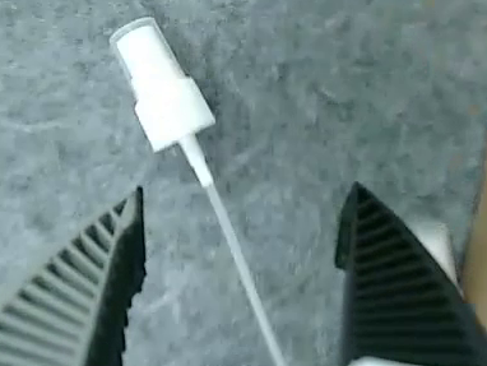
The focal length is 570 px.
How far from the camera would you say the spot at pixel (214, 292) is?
217 mm
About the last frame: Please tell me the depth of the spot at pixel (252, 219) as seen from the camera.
219 mm
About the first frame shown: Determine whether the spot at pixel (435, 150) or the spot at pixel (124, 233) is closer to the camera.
the spot at pixel (124, 233)
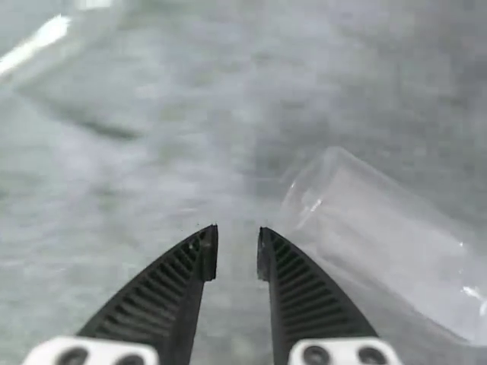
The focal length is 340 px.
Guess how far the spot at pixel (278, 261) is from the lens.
113 mm
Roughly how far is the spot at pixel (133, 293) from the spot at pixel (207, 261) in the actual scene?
30 mm
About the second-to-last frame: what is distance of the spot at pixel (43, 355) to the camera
86 mm
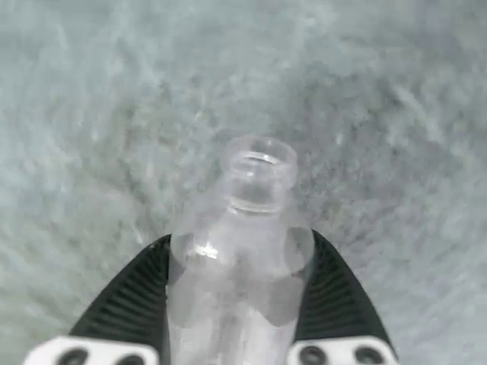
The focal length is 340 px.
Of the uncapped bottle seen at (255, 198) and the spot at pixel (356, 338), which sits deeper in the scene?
the uncapped bottle seen at (255, 198)
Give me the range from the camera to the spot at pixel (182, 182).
142 mm
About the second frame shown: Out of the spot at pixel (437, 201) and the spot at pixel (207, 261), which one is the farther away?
the spot at pixel (437, 201)
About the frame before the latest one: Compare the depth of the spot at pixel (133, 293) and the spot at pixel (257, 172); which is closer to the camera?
the spot at pixel (133, 293)
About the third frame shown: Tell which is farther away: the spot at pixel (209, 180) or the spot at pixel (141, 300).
the spot at pixel (209, 180)
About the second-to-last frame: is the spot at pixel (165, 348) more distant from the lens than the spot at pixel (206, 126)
no
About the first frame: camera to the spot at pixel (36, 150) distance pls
209 mm
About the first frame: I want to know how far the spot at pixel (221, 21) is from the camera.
222 mm
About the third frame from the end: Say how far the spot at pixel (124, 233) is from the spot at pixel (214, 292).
105 mm
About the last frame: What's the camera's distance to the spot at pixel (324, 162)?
142 mm
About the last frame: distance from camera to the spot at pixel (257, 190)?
132 mm
